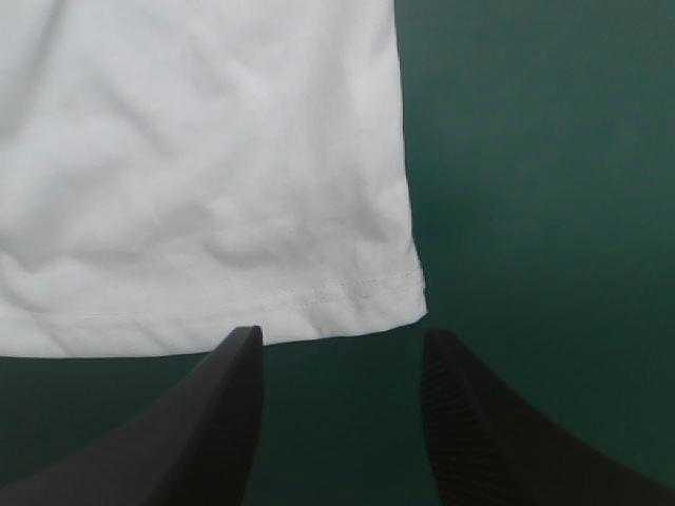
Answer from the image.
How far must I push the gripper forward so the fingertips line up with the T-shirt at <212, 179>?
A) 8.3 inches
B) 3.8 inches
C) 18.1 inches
B
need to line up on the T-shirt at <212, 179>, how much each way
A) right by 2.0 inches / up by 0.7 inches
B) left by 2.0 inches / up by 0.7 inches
B
